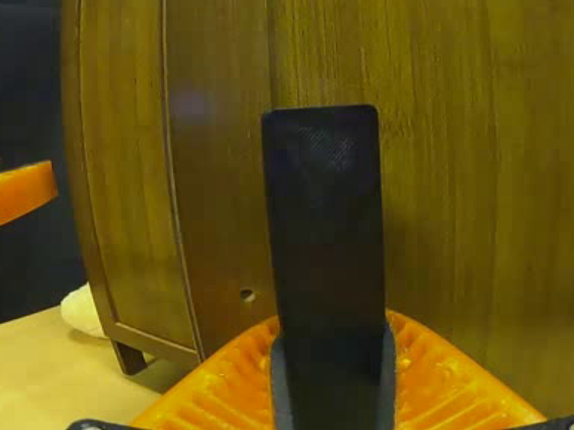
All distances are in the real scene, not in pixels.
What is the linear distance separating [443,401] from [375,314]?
3.7cm

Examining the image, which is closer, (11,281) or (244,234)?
(244,234)

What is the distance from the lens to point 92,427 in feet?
0.276

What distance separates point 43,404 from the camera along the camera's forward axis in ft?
1.556

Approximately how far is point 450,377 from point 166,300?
0.360m

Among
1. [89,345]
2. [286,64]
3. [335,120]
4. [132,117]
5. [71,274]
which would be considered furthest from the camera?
[71,274]

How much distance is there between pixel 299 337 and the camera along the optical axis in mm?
130

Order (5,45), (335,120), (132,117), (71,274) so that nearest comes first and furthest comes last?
(335,120) → (132,117) → (5,45) → (71,274)

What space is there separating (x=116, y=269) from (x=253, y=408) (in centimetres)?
39.3

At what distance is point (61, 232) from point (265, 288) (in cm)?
120.2

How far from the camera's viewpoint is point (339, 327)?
5.16 inches

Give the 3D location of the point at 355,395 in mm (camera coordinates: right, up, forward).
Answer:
(19, -64, 135)

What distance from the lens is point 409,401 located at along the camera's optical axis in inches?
4.11

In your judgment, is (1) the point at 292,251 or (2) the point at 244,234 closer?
(1) the point at 292,251

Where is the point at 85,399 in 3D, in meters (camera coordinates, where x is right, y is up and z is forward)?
(-0.241, -0.266, 0.498)

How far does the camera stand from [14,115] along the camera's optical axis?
1033 mm

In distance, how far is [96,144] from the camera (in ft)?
1.411

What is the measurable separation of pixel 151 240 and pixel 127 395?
258mm

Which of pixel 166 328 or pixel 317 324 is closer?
pixel 317 324

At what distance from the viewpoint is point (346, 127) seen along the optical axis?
0.115m

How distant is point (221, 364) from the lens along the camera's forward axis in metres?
0.124

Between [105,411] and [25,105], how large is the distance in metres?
0.907

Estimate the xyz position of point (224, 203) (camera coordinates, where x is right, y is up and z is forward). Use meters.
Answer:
(-0.021, 0.004, 0.159)
